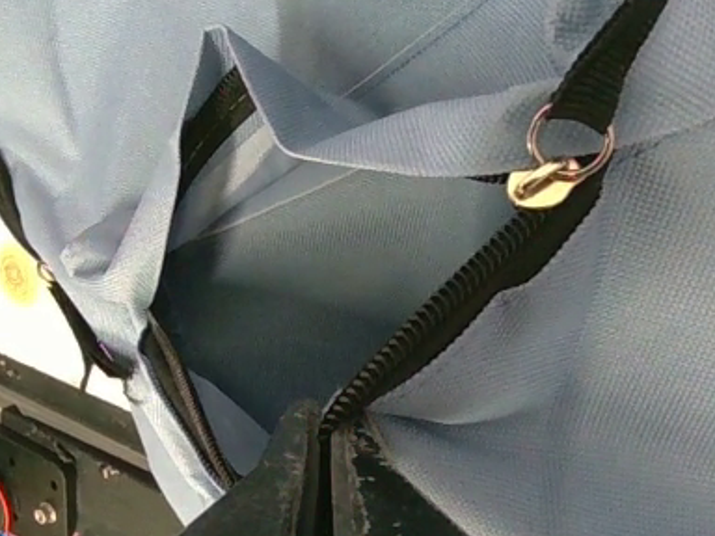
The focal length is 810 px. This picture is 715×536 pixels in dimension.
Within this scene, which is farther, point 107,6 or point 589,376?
point 107,6

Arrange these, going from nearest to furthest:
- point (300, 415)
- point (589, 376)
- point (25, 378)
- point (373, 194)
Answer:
point (300, 415) → point (589, 376) → point (373, 194) → point (25, 378)

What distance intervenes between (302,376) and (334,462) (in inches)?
5.71

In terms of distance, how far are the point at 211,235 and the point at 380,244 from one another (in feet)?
0.203

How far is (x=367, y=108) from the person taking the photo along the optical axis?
22.2cm

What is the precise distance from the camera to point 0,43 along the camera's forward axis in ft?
0.918

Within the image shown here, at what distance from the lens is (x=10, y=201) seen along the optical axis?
292mm

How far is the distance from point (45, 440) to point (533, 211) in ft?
1.308

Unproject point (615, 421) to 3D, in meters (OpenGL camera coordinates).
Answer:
(0.064, -0.038, -0.200)

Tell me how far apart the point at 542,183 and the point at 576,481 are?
0.085m

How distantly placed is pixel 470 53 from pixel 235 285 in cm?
10.6

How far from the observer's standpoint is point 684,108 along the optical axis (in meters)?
0.175

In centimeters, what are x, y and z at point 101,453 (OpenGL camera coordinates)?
(-14.9, -10.8, -45.8)

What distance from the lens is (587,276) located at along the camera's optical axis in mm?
195

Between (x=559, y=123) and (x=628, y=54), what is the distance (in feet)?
0.064

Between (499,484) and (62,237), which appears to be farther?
(62,237)

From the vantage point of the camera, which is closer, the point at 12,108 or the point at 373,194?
the point at 373,194

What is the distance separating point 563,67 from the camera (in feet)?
0.615

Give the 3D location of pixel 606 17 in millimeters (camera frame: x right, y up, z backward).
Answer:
(52, 52, -174)

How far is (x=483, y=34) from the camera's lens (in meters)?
0.207

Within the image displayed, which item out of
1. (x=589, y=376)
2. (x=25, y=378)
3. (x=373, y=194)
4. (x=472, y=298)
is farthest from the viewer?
(x=25, y=378)

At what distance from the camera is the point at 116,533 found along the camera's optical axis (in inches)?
18.09

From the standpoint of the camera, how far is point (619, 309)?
19.4cm
